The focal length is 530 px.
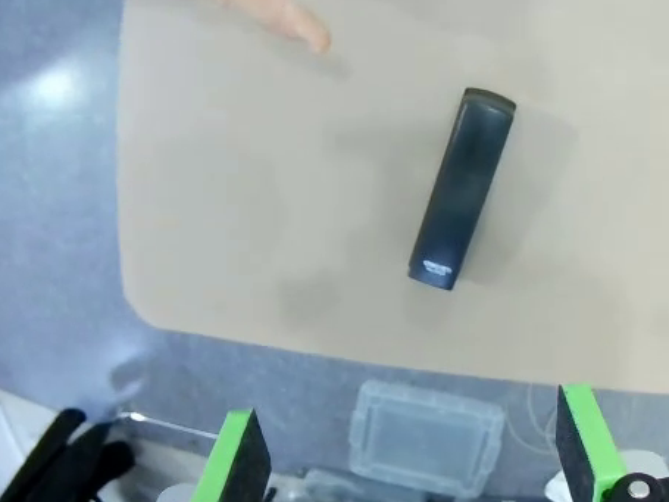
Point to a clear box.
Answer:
(427,437)

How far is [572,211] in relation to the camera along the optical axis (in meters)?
0.315

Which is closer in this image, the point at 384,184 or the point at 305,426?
the point at 384,184

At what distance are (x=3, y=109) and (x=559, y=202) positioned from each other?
1.765 metres

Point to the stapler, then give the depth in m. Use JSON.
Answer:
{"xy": [460, 187], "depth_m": 0.284}

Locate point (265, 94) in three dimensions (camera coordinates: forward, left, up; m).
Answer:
(0.343, 0.047, 0.103)

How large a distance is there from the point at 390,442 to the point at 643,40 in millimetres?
1339

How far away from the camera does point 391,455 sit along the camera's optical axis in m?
1.444

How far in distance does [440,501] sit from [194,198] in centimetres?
134.1

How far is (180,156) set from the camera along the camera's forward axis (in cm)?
36.8

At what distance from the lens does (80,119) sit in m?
1.425

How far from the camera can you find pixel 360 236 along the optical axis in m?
0.352

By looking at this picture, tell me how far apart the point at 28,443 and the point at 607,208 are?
2.235 meters

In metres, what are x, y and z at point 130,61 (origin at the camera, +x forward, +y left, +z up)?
(0.358, 0.152, 0.140)

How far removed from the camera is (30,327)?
1675 mm

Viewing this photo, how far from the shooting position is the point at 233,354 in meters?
1.483

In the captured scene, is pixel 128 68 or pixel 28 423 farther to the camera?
pixel 28 423

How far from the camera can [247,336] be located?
1.283 ft

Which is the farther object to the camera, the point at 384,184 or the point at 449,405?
the point at 449,405
